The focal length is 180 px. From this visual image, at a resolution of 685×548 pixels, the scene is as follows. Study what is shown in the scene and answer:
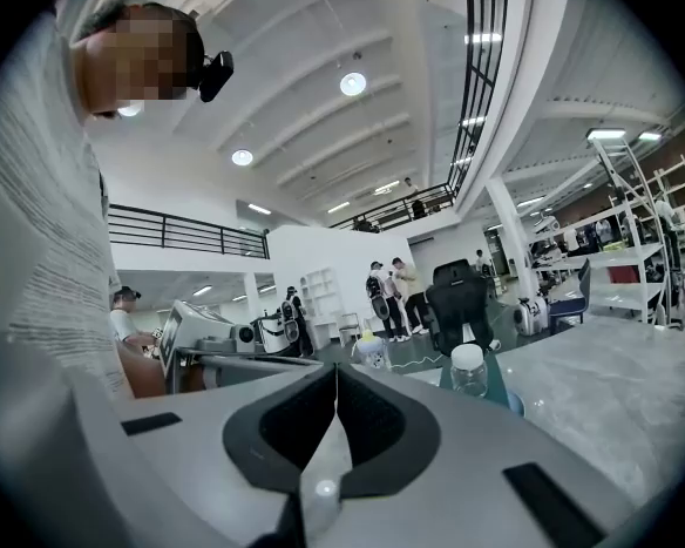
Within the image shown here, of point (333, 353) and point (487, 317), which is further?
point (333, 353)

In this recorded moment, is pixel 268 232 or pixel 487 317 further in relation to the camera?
pixel 268 232

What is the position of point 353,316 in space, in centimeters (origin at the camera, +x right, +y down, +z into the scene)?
(26.2, 98.2, 403.3)

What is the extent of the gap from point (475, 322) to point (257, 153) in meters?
6.81

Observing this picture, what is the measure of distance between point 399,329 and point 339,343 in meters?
1.43

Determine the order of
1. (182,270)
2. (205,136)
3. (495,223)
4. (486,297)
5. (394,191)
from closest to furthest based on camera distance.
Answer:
(486,297) → (182,270) → (205,136) → (495,223) → (394,191)

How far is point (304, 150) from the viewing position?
5305 mm

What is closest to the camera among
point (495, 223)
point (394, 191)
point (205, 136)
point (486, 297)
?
point (486, 297)

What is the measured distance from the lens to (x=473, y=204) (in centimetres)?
350.1

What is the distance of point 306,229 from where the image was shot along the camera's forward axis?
4.77 metres

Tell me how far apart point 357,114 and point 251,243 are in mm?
5159

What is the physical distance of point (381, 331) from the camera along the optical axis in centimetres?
386.1

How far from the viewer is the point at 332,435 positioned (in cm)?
38.9

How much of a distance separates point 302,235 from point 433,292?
13.390ft

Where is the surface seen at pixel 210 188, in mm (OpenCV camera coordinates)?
(-3750, -2481, 4058)

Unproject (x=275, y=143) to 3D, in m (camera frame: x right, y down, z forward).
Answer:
(-2.100, -4.145, 4.669)

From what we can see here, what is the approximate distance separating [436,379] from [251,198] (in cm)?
659.1

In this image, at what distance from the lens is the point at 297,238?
482.7 centimetres

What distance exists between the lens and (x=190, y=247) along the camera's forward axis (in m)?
3.40

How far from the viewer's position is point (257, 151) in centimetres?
473.4

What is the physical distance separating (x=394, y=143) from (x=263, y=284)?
6906 millimetres

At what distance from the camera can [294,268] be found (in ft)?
15.50

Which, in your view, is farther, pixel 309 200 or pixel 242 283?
pixel 309 200
